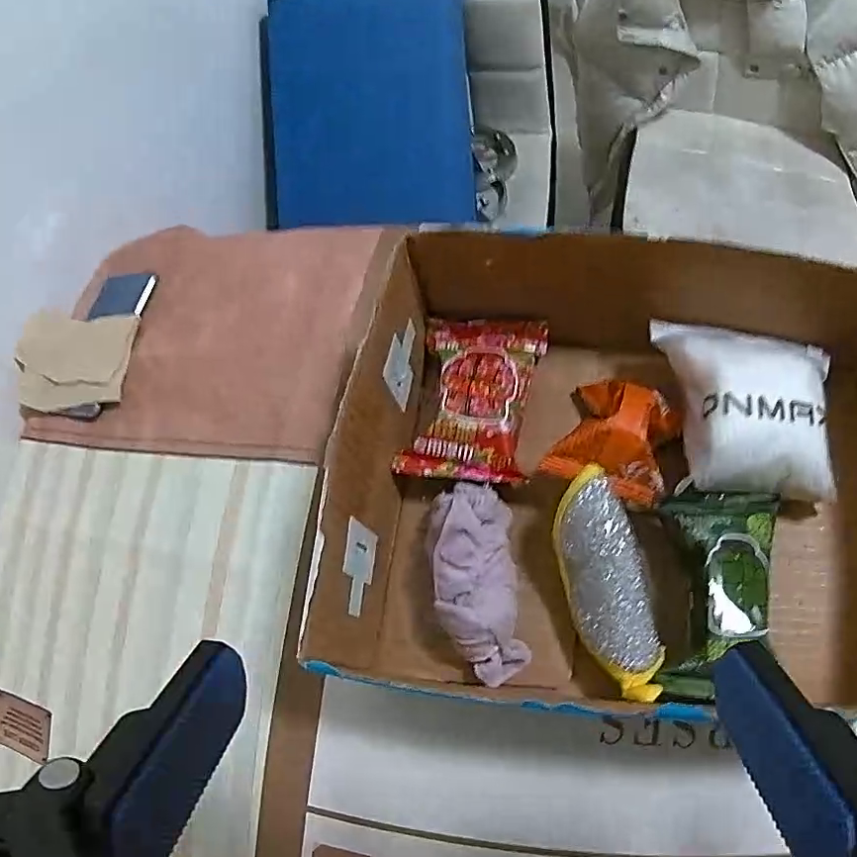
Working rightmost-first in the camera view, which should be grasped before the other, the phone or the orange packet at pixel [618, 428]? The orange packet.
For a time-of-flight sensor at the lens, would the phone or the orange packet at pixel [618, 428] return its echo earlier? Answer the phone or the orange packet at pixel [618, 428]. The orange packet.
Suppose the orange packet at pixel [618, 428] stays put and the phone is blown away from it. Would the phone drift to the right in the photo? No.
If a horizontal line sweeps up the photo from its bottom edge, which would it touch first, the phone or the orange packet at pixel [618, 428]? The orange packet.
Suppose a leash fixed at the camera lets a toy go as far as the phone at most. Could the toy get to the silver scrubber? Yes.
